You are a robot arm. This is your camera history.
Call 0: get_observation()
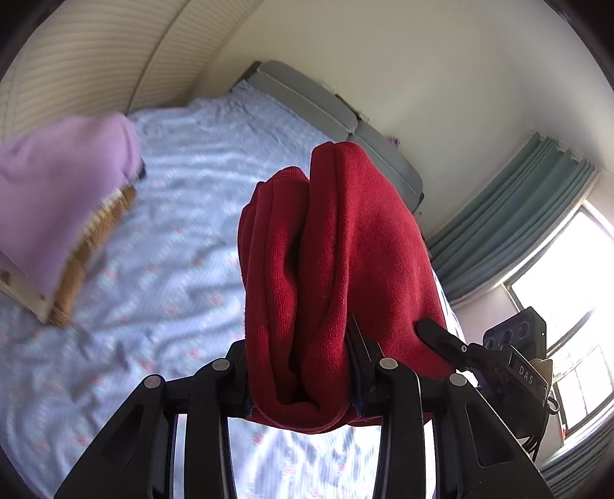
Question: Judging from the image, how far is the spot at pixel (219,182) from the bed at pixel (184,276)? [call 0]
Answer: About 0.269 meters

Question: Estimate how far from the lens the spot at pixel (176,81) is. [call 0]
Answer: About 1.193 meters

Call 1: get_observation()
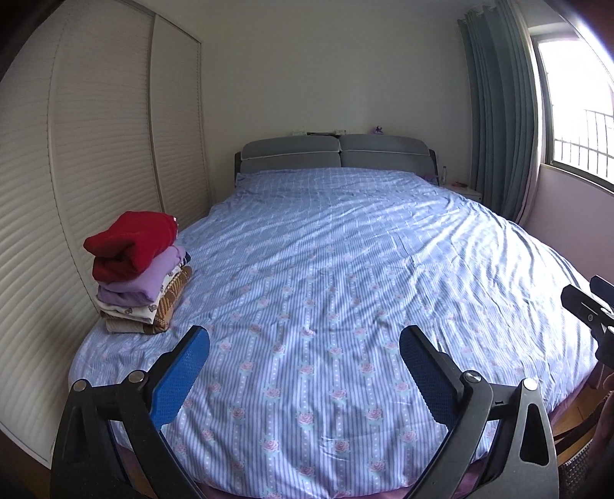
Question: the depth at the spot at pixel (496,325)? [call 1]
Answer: About 0.381 meters

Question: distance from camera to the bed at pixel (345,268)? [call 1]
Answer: About 0.605 meters

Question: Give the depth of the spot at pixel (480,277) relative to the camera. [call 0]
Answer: About 1.654 meters

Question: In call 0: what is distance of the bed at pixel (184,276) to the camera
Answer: About 0.300 meters

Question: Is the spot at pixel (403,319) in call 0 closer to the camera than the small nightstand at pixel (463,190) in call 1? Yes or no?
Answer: Yes

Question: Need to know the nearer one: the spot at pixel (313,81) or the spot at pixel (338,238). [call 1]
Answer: The spot at pixel (338,238)

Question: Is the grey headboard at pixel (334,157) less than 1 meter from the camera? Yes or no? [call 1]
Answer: No

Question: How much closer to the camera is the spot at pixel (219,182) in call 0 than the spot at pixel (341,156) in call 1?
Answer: 1.442 meters

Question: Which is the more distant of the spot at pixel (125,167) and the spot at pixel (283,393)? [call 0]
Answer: The spot at pixel (125,167)

